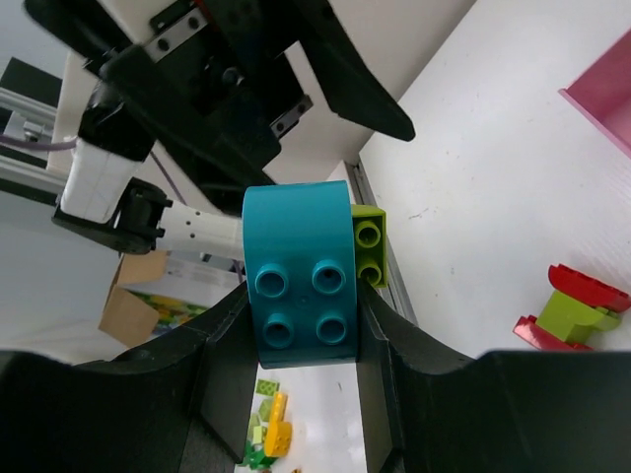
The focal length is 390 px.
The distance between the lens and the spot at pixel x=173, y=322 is 92.8 centimeters.
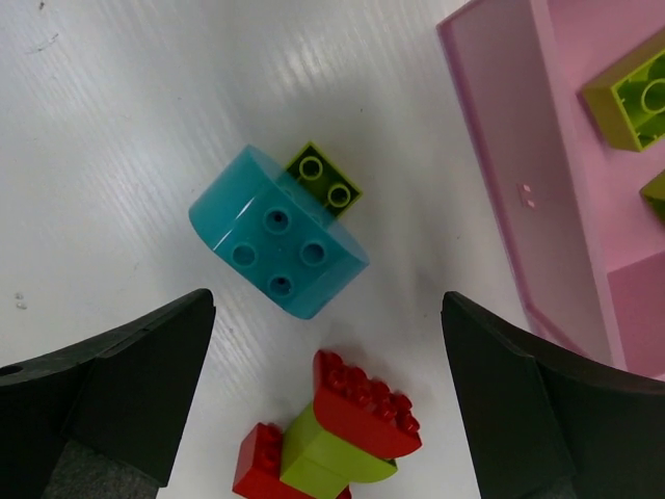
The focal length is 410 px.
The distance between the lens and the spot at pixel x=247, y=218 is 13.2 centimeters.
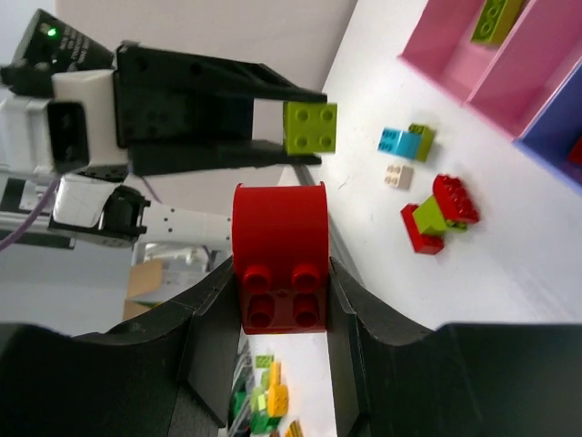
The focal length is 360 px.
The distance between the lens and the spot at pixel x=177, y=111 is 23.7 centimeters.
